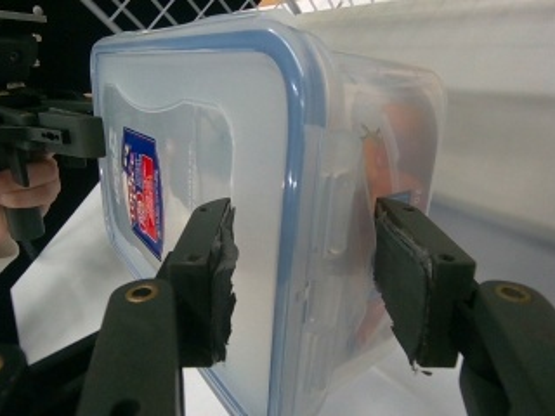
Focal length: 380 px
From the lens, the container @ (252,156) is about 10 centimetres away.
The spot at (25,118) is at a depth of 21 centimetres.
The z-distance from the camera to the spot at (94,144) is 21 centimetres.
